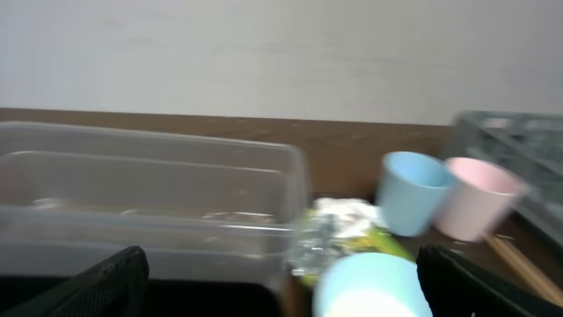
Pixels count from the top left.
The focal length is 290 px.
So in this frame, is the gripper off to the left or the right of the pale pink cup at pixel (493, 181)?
left
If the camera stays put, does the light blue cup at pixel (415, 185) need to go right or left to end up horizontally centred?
left
